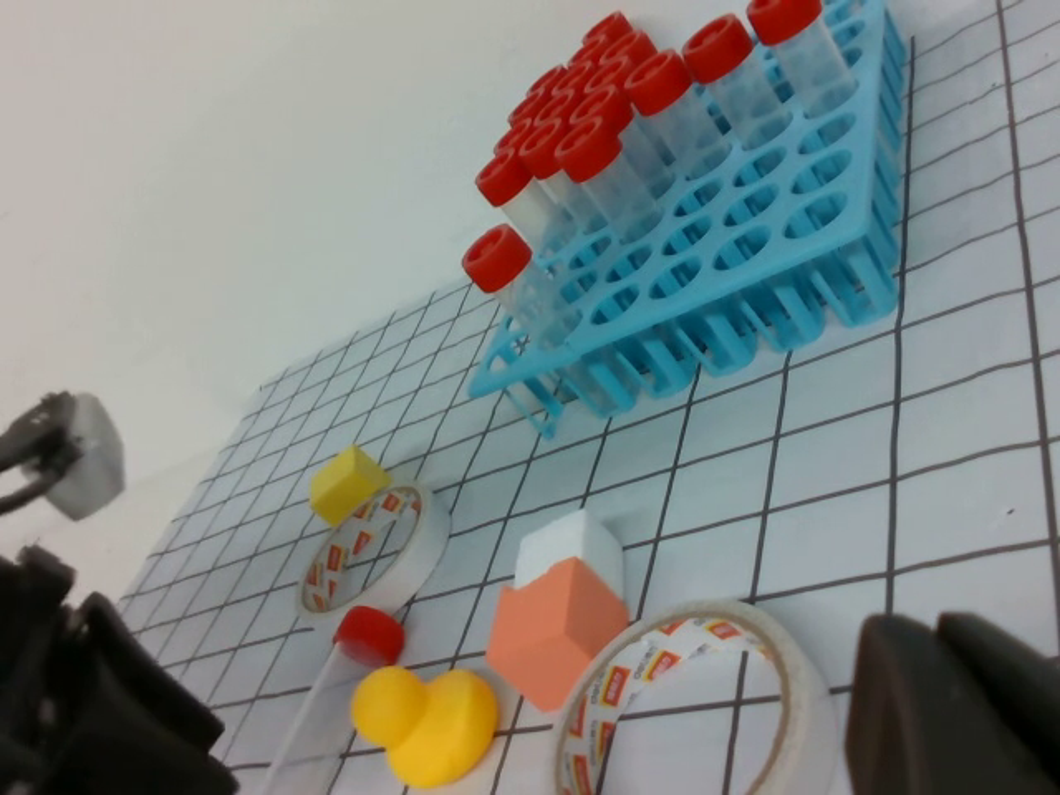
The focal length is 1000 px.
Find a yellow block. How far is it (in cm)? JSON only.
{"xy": [348, 482], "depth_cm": 56.0}
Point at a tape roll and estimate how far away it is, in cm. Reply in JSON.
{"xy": [698, 698], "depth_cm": 32.3}
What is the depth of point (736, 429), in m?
0.406
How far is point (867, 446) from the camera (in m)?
0.352
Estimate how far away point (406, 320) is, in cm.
78.5
